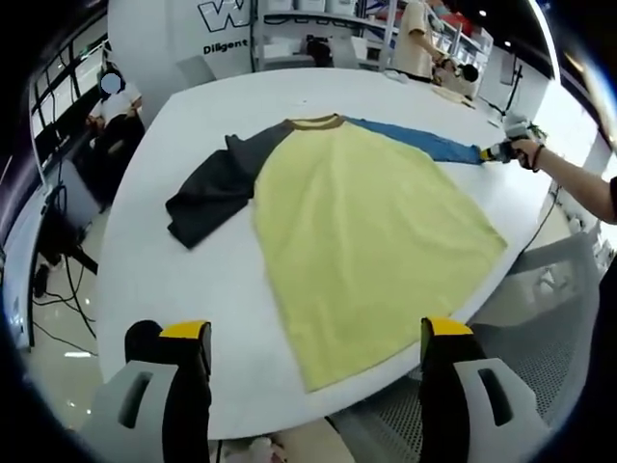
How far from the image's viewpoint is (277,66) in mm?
1546

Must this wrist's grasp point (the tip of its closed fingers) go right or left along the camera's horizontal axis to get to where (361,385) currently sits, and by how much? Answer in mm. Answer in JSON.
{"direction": "right", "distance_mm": 46}

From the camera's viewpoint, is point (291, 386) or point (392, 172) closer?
point (291, 386)

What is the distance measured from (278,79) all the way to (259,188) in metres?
0.679

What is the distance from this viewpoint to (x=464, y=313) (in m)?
0.181

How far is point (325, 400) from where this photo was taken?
135 millimetres

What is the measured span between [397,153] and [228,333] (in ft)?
1.263

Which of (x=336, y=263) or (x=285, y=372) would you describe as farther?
(x=336, y=263)

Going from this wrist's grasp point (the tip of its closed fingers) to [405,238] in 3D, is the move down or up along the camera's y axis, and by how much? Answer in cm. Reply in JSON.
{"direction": "up", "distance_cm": 4.1}

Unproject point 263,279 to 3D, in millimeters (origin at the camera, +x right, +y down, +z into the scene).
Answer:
(-51, 49, 201)

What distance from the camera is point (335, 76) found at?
734mm

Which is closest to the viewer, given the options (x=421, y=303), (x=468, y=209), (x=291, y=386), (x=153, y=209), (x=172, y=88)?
(x=291, y=386)

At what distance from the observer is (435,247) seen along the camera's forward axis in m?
0.232

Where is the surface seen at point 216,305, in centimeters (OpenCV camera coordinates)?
(-9.8, 7.4, 18.0)

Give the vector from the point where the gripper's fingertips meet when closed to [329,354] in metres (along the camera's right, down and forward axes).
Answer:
(0.017, 0.061, 0.037)

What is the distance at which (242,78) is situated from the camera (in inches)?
27.46

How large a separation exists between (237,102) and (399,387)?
698 millimetres

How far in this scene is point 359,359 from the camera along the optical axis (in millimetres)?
159

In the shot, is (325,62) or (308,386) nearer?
(308,386)

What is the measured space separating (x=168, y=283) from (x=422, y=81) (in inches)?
70.24

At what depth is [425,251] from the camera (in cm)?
22.8

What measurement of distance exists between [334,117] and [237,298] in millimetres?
410

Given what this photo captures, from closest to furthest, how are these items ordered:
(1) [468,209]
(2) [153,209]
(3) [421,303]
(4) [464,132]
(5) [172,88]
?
(3) [421,303] → (2) [153,209] → (1) [468,209] → (4) [464,132] → (5) [172,88]

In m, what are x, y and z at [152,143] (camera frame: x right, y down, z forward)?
(-0.410, -0.224, 0.366)

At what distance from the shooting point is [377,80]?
2.582 feet

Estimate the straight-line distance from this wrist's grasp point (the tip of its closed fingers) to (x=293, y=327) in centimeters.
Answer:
6.6

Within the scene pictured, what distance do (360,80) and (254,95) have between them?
51.8 cm
